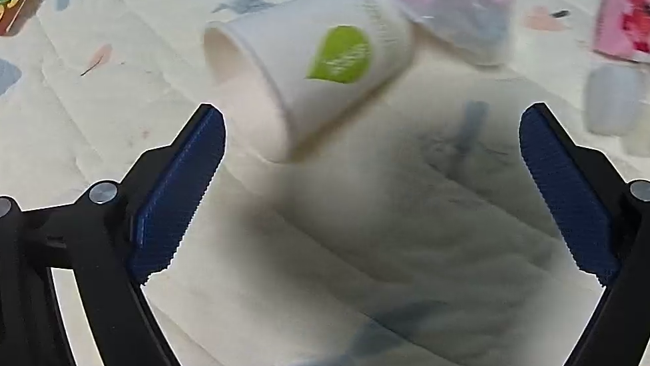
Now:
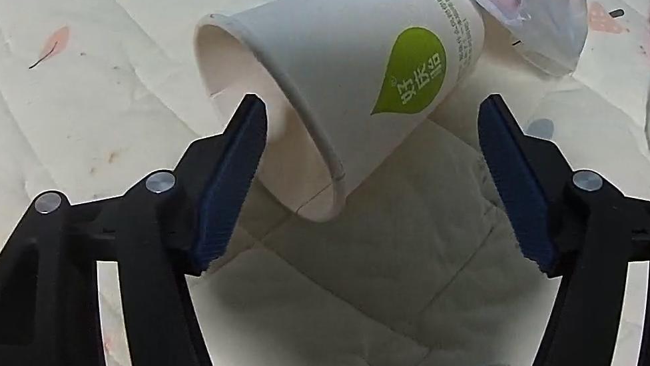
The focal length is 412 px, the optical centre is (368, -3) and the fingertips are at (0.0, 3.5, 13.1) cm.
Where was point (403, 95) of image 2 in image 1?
[332, 69]
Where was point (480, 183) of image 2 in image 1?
[422, 150]
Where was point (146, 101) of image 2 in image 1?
[171, 94]
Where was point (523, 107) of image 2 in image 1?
[463, 92]
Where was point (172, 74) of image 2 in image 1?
[190, 74]
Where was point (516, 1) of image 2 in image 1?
[435, 7]
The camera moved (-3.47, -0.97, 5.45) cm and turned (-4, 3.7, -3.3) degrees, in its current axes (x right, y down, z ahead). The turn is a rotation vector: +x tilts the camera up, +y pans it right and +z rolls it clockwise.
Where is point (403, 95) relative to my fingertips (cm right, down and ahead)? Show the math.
Match in image 1: (332, 69)
Lens distortion: small
Corrected for the turn = (332, 69) rotated by (4, -3.7, 3.3) degrees = (302, 37)
Shift in x = 302 - 403 = -101 px
Pixels from centre = 302 - 368 = -66 px
Depth = (focal length * move right - pixels from centre * move ahead) / shift = (412 * (-3.47) - (-66) * 5.45) / (-101) = (-1429.64 - (-359.7)) / (-101) = -1069.94 / (-101) = 10.6 cm
Right of the camera = (x - centre x) * depth / focal length = (403 - 368) * 10.6 / 412 = 0.9 cm
Down from the camera = (y - centre y) * depth / focal length = (95 - (-3)) * 10.6 / 412 = 2.5 cm
From the fingertips = (right, down, depth) - fingertips = (0.9, 2.5, 10.6) - (0.0, 3.5, 13.1) = (0.9, -1.0, -2.5) cm
Between the fingers? maybe
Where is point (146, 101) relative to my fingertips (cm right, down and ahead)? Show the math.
Match in image 1: (171, 94)
Lens distortion: large, but it has little effect on this depth
Corrected for the turn = (171, 94) rotated by (4, -3.7, 3.3) degrees = (135, 54)
Shift in y = 54 - 101 = -47 px
Pixels from centre = 54 - (-3) = 57 px
Depth = (focal length * move down - pixels from centre * move ahead) / shift = (412 * (-0.97) - 57 * 5.45) / (-47) = (-399.64 - 310.65) / (-47) = -710.29 / (-47) = 15.1 cm
Right of the camera: about -9.3 cm
Down from the camera: about 4.3 cm
From the fingertips = (right, down, depth) - fingertips = (-9.3, 4.3, 15.1) - (0.0, 3.5, 13.1) = (-9.3, 0.8, 2.0) cm
Between the fingers? no
